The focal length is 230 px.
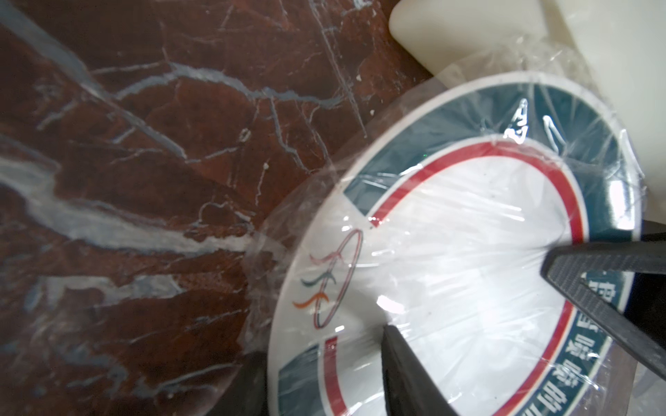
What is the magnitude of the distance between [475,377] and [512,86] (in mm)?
125

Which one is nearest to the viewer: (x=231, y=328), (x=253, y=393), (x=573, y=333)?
(x=253, y=393)

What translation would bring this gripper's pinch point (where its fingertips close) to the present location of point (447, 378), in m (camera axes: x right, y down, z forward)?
(0.056, 0.027, 0.017)

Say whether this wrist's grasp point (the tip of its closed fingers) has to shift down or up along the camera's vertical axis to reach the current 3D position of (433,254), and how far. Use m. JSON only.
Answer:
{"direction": "up", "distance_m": 0.032}

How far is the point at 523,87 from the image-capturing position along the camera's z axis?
0.260ft

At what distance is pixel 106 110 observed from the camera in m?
0.069

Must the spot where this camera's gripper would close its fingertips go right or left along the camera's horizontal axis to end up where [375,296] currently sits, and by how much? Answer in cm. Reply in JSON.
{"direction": "right", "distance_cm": 1.8}

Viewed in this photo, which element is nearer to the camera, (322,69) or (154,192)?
(154,192)

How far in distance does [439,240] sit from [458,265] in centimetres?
1.6

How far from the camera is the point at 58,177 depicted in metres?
0.066

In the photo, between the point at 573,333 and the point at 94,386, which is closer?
the point at 94,386

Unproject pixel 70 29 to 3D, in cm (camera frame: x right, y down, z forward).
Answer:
(-7.2, -4.6, 6.5)

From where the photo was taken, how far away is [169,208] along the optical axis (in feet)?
0.258

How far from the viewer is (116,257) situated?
7.3 centimetres

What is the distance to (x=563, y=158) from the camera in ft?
0.318

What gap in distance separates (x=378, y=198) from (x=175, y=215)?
0.234ft

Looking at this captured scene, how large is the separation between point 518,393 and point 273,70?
0.195 meters

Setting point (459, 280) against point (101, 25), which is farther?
point (459, 280)

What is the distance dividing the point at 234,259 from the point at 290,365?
0.042 metres

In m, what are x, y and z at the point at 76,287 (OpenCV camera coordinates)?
(-0.076, 0.022, 0.070)

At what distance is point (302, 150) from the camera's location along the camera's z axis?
0.323ft

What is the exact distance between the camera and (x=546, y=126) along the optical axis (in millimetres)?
88

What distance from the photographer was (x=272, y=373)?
7.8cm

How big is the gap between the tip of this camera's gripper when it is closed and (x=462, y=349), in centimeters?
6.6

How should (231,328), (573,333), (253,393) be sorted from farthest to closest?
1. (573,333)
2. (231,328)
3. (253,393)

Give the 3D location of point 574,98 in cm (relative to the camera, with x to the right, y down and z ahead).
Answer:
(8.7, -3.7, 8.4)

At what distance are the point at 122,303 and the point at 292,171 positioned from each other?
0.231ft
